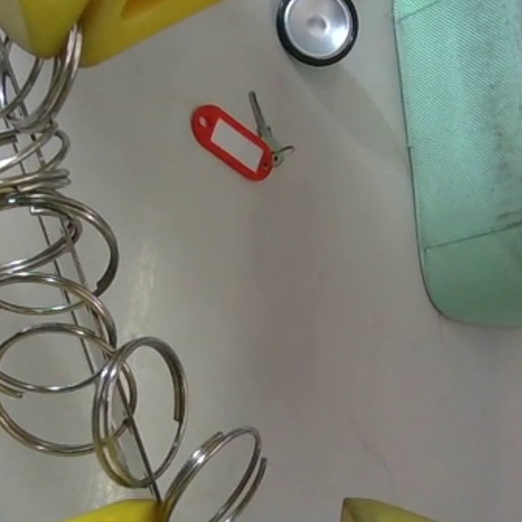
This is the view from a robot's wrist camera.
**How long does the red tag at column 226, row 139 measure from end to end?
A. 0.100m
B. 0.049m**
B

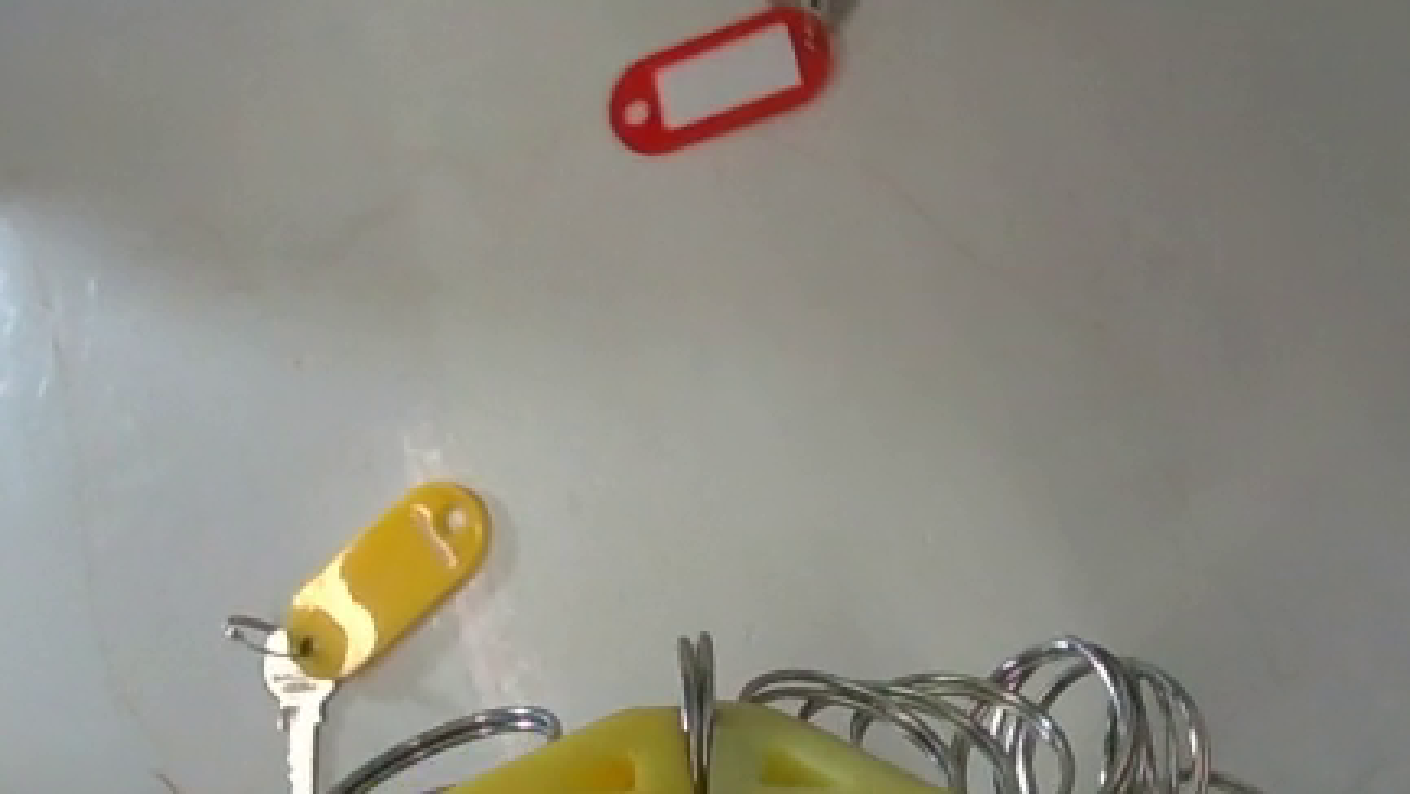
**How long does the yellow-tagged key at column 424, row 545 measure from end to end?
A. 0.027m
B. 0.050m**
B

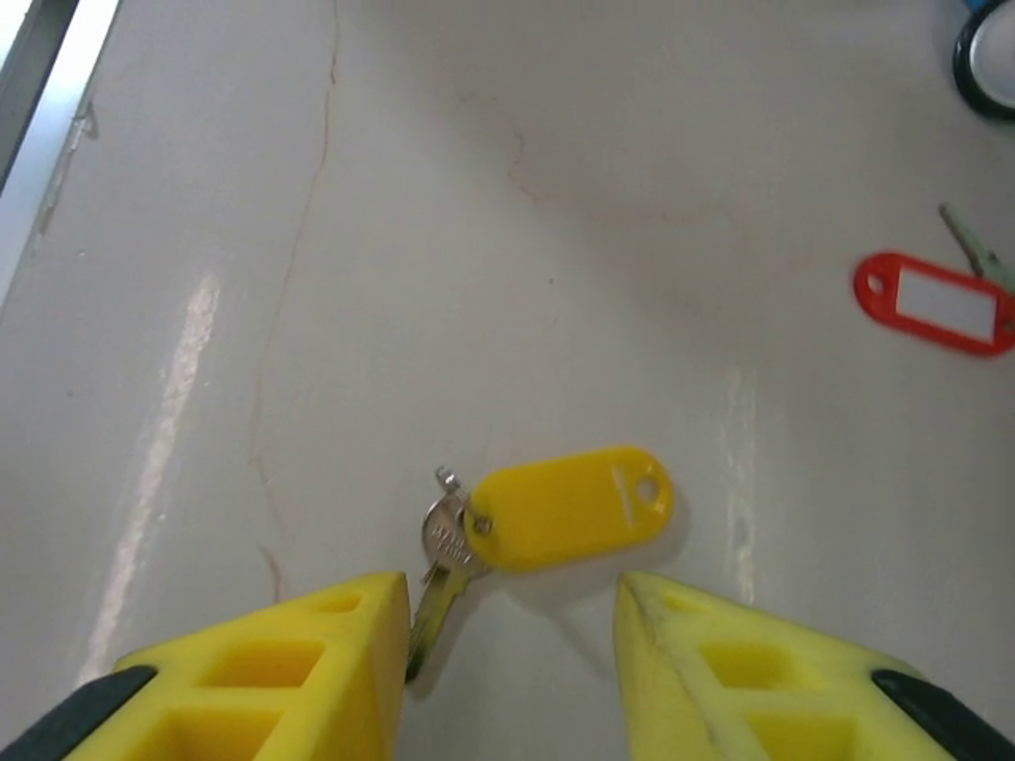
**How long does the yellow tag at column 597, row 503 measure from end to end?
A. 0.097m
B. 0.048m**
B

